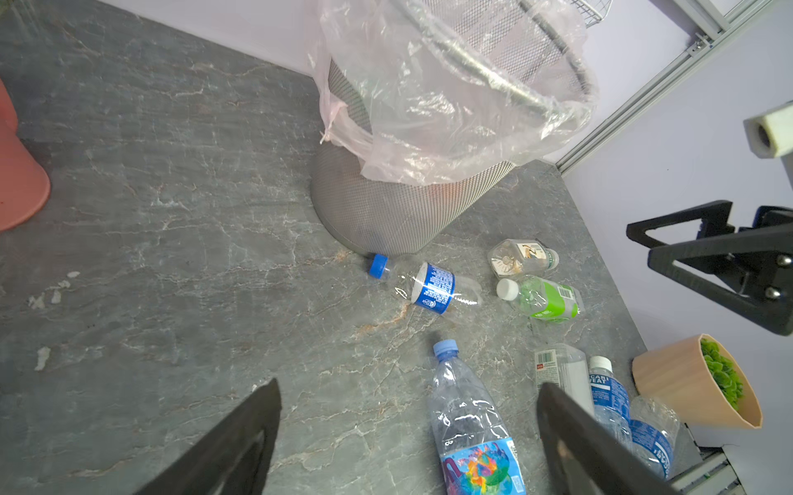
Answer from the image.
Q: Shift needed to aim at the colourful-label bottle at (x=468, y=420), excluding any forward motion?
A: Right 77 mm and down 217 mm.
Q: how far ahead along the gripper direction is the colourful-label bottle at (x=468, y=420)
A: 133 mm.
